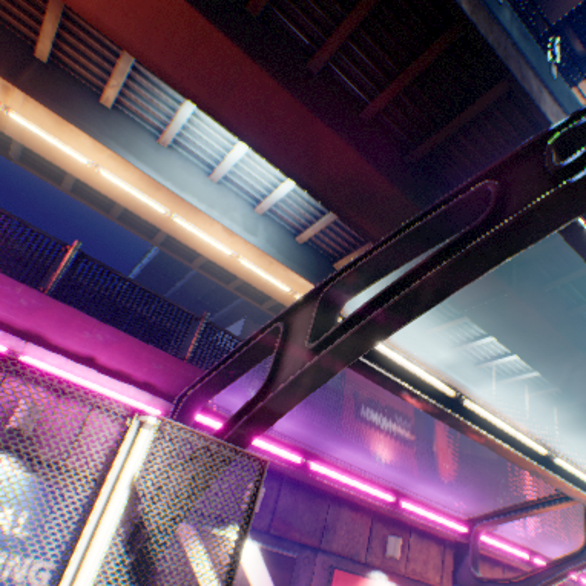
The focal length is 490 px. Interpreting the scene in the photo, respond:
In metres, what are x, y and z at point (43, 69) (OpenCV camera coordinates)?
(-6.57, -5.89, 15.01)

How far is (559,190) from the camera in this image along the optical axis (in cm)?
320

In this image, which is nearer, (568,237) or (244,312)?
(568,237)

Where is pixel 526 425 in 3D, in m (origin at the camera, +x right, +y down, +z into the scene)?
(11.71, 6.64, 22.69)

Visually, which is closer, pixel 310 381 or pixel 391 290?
pixel 391 290

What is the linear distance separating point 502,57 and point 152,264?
146ft

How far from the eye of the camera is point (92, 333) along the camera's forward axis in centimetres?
836

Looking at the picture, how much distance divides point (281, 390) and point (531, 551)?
10204 millimetres

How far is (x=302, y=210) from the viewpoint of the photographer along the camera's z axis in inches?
676

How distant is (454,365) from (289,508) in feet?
46.1

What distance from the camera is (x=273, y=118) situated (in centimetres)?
1271

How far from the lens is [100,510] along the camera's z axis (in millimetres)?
3756

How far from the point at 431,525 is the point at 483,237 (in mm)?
7980

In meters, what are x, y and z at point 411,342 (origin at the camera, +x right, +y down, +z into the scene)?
(4.99, 2.12, 19.84)

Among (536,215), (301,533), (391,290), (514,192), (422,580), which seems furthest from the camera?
(422,580)

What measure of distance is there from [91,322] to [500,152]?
36.9ft

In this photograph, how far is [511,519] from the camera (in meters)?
9.55

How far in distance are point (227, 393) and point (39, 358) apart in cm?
309

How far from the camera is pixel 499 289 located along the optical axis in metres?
15.3

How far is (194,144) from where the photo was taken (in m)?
16.4

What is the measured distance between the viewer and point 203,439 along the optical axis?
4453 millimetres

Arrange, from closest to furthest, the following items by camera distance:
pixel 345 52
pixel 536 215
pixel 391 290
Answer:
pixel 536 215, pixel 391 290, pixel 345 52

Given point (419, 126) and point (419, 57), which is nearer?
point (419, 57)
